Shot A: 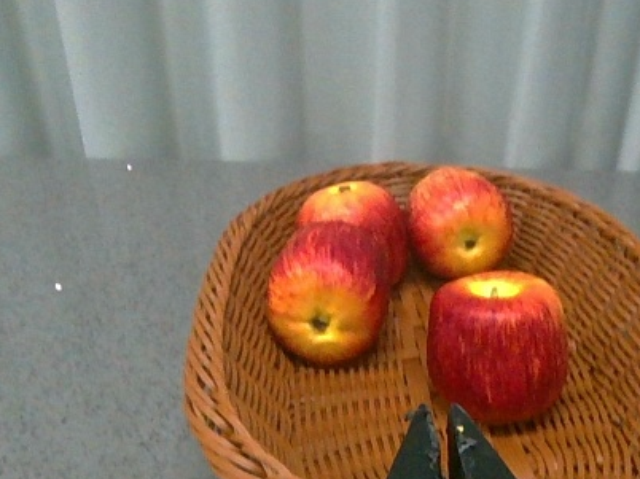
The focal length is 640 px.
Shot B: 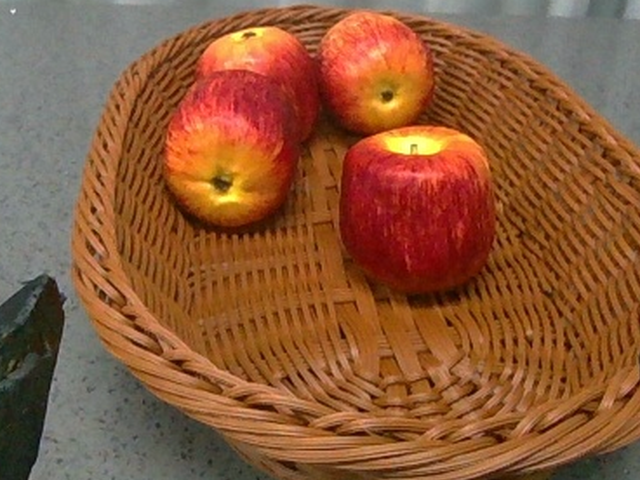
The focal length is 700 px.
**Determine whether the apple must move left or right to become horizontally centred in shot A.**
left

